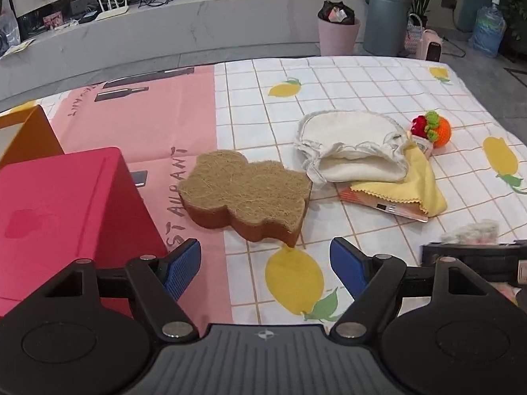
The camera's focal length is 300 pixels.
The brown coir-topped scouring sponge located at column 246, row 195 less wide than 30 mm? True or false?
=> False
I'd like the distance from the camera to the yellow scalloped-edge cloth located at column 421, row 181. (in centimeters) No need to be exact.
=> 27 cm
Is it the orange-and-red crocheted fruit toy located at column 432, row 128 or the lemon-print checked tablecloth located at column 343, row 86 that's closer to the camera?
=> The orange-and-red crocheted fruit toy
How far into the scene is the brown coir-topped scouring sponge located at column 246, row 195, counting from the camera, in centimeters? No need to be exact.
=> 26 cm
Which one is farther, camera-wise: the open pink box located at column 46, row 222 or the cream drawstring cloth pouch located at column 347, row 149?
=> The cream drawstring cloth pouch
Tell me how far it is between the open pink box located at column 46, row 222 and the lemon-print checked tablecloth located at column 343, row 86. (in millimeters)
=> 435 mm
